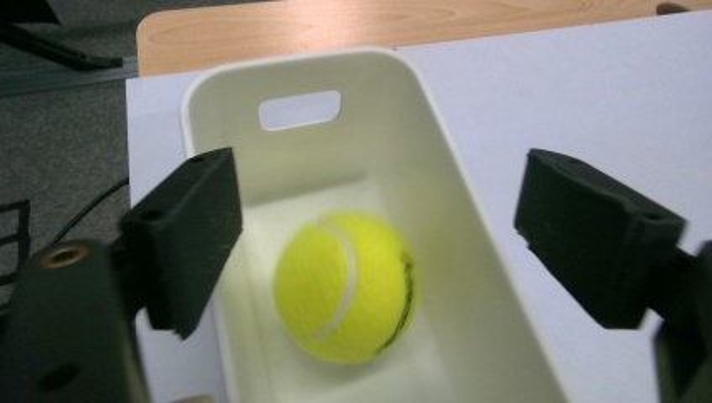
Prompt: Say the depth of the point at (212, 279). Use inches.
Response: ~3.4 in

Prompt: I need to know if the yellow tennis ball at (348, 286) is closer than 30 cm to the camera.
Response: yep

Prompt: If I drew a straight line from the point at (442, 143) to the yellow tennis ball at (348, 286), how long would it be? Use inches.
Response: ~2.7 in

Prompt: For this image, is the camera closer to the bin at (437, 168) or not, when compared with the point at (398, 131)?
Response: yep

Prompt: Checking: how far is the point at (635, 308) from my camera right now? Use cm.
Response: ~7.3 cm

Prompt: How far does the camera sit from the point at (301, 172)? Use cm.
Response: ~21.8 cm

